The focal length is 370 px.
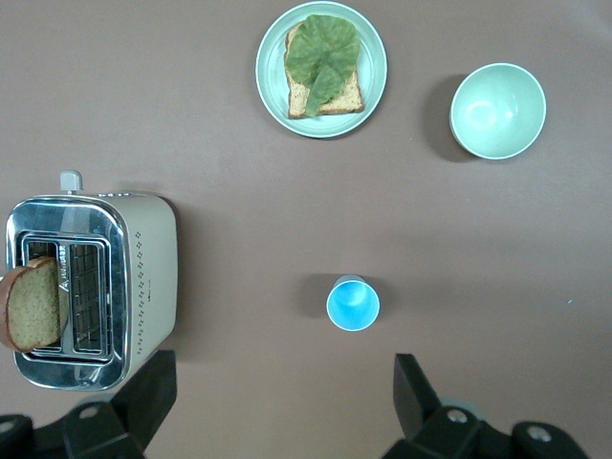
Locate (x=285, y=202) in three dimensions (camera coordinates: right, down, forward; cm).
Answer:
(-3.9, -5.2, 61.2)

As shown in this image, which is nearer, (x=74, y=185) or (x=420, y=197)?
(x=74, y=185)

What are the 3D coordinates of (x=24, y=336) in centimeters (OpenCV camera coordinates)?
(-33.5, 12.1, 43.3)

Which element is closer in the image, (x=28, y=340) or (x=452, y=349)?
(x=28, y=340)

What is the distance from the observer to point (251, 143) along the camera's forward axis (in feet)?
1.975

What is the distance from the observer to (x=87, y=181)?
2.029 ft

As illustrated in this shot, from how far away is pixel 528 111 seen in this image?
1.791 feet

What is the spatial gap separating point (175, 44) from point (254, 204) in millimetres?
283

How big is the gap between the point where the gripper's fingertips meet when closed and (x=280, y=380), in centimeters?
52.8

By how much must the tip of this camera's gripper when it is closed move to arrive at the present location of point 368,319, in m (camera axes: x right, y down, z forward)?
(0.100, 0.067, 0.393)

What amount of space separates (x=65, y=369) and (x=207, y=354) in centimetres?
22.6

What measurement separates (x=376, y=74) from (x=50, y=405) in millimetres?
808

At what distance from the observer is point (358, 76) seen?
571 mm

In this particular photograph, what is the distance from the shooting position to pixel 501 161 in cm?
59.2

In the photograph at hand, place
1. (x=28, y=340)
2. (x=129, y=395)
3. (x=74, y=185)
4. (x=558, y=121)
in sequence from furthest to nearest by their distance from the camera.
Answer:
1. (x=558, y=121)
2. (x=74, y=185)
3. (x=28, y=340)
4. (x=129, y=395)

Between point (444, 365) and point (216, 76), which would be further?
point (444, 365)

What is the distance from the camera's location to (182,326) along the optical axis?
2.119ft

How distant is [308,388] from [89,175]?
0.524 metres

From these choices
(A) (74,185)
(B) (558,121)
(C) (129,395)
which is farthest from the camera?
(B) (558,121)

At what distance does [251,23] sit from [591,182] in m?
0.599

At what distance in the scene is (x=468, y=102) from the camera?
565 mm

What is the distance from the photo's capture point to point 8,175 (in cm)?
62.1

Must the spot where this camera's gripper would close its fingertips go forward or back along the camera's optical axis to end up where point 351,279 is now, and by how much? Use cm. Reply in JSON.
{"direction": "forward", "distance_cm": 40.6}

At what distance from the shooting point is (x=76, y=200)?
0.449 meters

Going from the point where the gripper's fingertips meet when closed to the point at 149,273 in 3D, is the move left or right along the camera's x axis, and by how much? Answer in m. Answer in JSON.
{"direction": "left", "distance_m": 0.210}

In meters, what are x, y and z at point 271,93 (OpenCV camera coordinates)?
(-0.059, -0.219, 0.578)

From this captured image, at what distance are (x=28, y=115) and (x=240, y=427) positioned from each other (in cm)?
64.7
